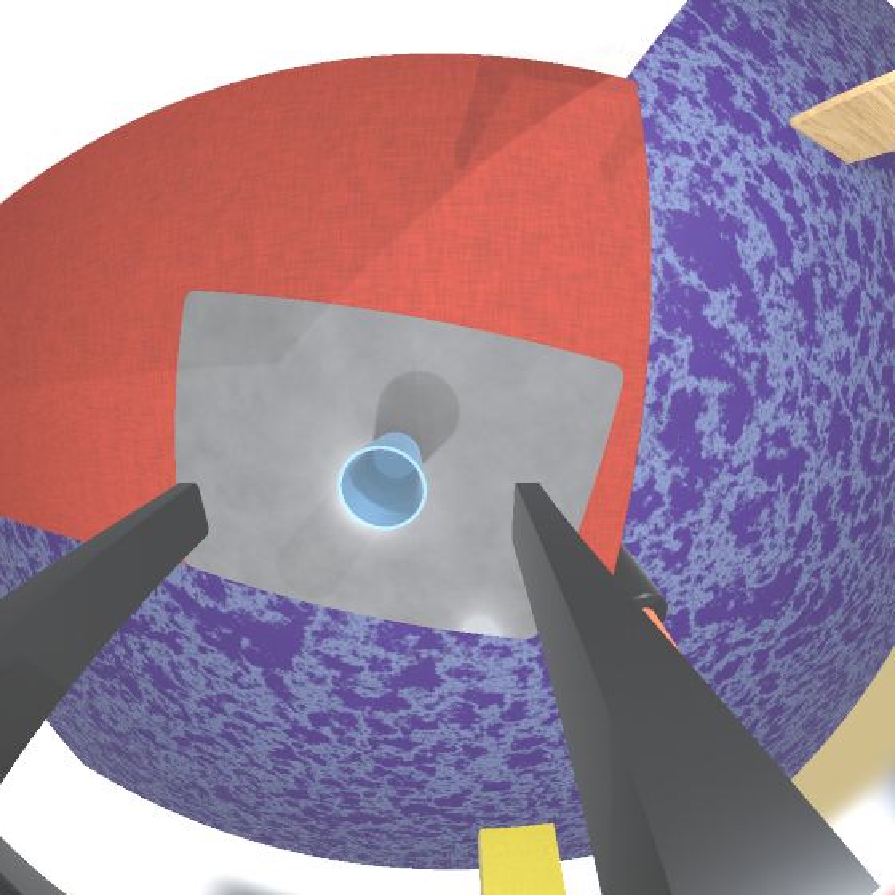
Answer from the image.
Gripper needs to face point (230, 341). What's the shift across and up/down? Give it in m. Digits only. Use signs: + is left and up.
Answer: +0.205, +0.049
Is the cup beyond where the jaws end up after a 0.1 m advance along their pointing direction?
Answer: Yes.
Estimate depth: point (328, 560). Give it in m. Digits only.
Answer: 0.444
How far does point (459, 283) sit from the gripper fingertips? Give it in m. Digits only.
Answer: 0.314
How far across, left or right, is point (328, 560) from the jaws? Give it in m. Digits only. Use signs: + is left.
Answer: +0.112
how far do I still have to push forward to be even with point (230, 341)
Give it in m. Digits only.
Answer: 0.295
